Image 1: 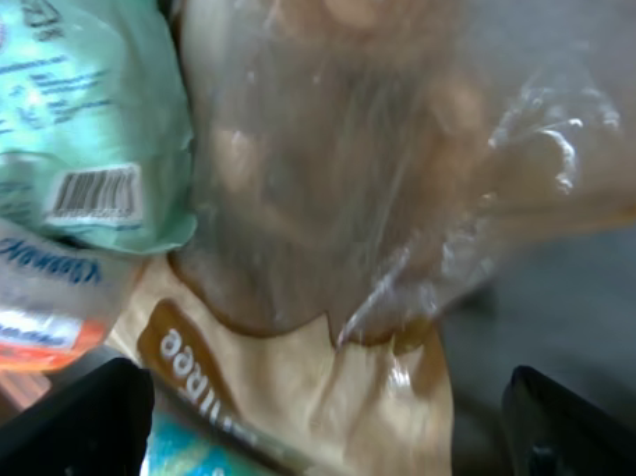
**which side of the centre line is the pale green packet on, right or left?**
left

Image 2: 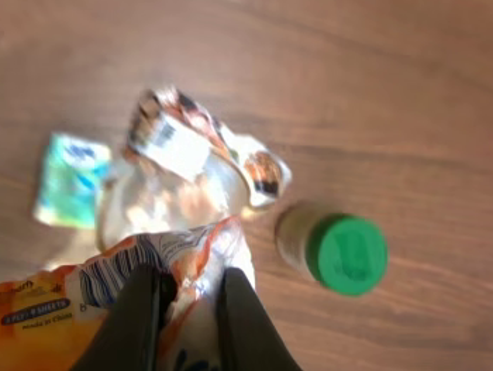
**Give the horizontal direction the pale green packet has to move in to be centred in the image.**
right

